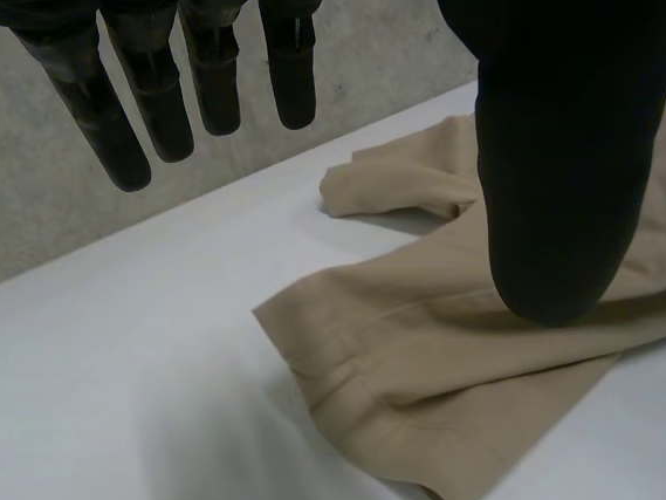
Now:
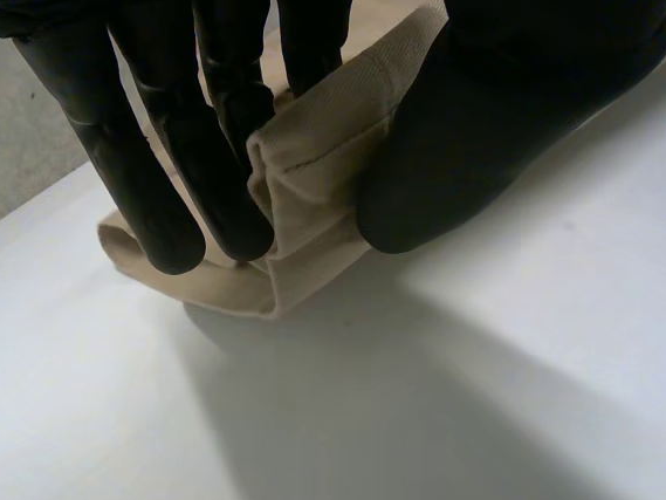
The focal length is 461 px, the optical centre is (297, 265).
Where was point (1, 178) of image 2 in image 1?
[46, 233]
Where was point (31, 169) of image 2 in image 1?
[73, 228]
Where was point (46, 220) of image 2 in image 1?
[80, 281]
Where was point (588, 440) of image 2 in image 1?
out of view
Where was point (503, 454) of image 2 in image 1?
out of view
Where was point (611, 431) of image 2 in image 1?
out of view
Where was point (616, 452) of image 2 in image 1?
out of view
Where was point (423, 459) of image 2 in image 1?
out of view
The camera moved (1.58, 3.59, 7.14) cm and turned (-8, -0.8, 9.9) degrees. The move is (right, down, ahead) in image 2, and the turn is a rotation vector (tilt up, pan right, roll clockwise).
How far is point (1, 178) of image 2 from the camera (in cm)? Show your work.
Match in image 1: (46, 233)
Lens distortion: small
Without the rotation = (46, 233) rotated by (8, 0.8, -9.9) degrees = (44, 212)
Disparity in x = 44 - 1 = 43 px
Pixels from centre = 44 - 297 = -253 px
Depth = (focal length * move right - pixels from centre * move ahead) / disparity = (461 * 1.58 - (-253) * 7.14) / 43 = (728.38 - (-1806.42)) / 43 = 2534.8 / 43 = 58.9 cm
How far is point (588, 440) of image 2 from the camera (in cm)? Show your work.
Match in image 1: out of view, so can't triangulate
Estimated depth ≈ 18.5 cm
